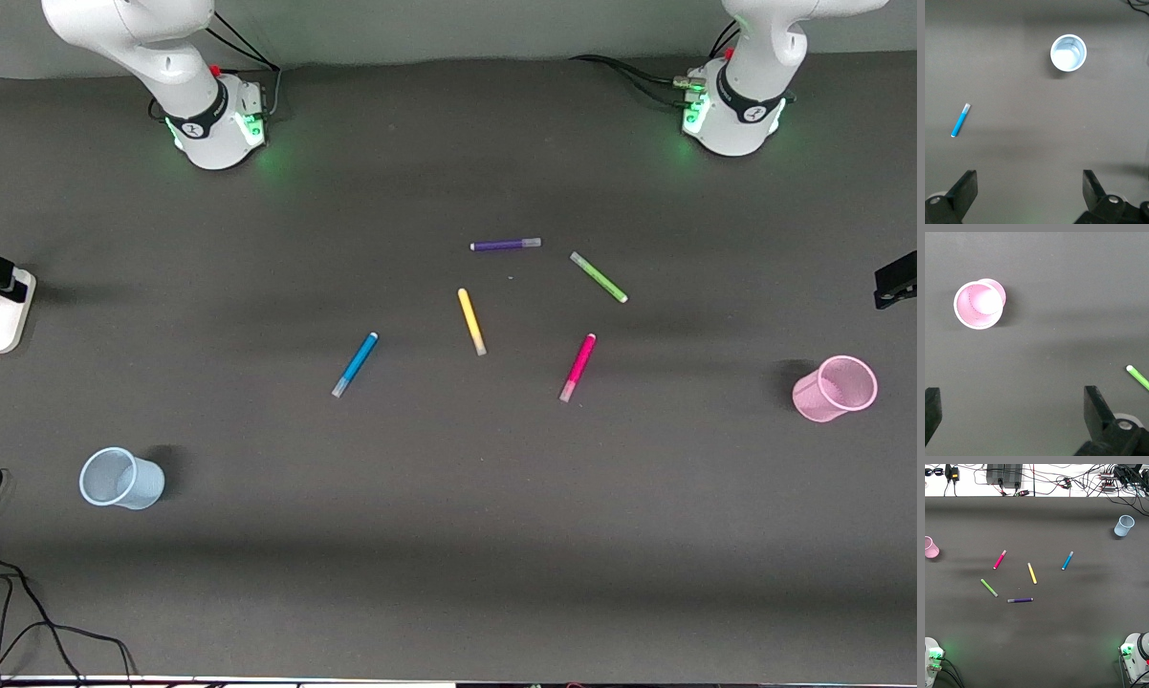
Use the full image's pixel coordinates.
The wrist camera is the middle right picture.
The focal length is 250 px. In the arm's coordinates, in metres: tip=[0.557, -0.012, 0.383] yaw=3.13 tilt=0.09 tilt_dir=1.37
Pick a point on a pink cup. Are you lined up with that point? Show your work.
Pink cup: at (977, 304)
Going straight down, the gripper lands at: (1027, 306)
Offset right in the picture ≈ -0.109 m
Offset up in the picture ≈ 0.008 m
Picture right, in the arm's axes = (cos(yaw), sin(yaw)) = (cos(3.13), sin(3.13)) = (-1.000, 0.012)
Picture up, in the arm's axes = (-sin(yaw), cos(yaw)) = (-0.012, -1.000)
Move = offset right * picture right + offset up * picture up = -0.109 * (-1.000, 0.012) + 0.008 * (-0.012, -1.000) = (0.109, -0.009) m
New position = tip + move = (0.557, -0.012) + (0.109, -0.009) = (0.666, -0.021) m
Distance to move = sqrt(0.109^2 + (-0.009)^2) = 0.109 m
Lined up (within 0.02 m)? 0.109 >= 0.02, so no
